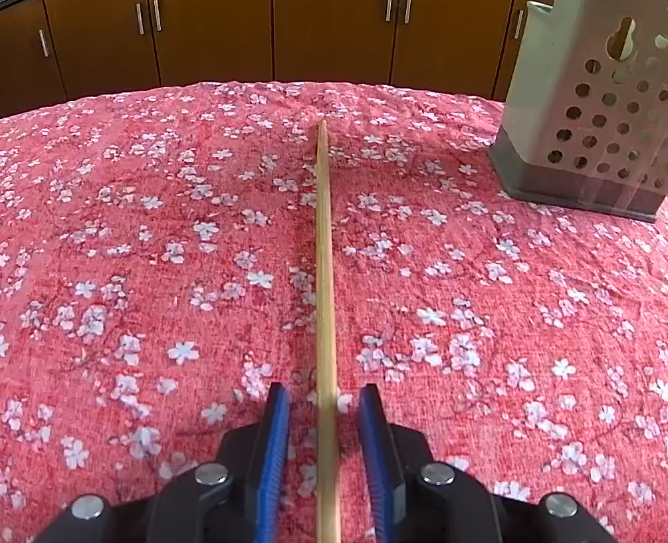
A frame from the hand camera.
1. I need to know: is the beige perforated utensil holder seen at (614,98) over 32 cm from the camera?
No.
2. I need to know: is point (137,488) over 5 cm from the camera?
Yes.
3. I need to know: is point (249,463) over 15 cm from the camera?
No.
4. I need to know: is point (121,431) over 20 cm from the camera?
No.
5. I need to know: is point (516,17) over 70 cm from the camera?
Yes.
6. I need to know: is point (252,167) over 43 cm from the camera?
No.
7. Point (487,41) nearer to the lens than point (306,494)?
No.
